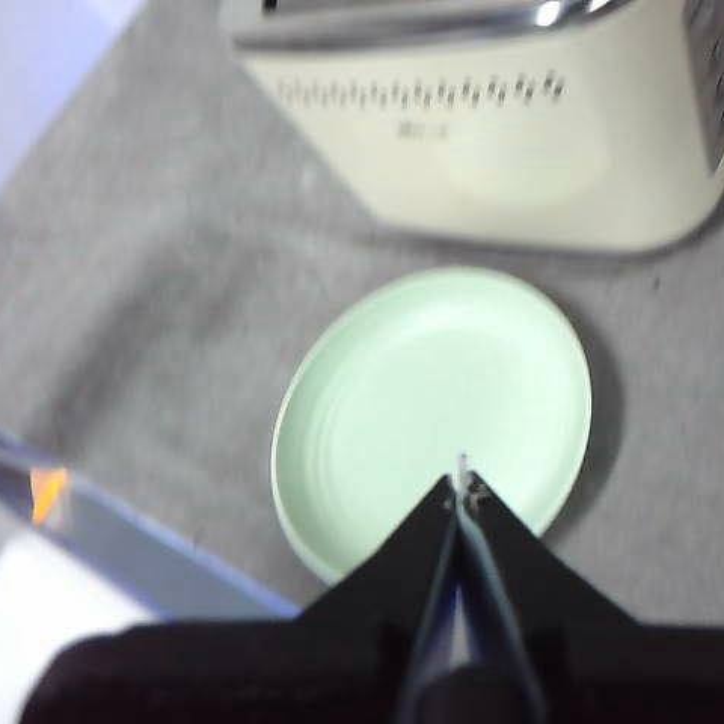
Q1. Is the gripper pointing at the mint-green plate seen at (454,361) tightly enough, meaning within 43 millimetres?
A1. No.

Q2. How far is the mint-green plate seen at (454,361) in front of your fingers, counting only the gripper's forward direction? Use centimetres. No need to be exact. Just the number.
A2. 27

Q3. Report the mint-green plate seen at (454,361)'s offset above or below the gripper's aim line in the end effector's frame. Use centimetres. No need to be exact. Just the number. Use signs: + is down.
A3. 8

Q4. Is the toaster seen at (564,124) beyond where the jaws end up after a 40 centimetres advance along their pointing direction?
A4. No.

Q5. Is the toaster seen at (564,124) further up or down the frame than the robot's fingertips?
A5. Up.

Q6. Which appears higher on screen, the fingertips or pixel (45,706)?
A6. The fingertips.

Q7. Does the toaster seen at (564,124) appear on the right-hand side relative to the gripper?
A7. Yes.

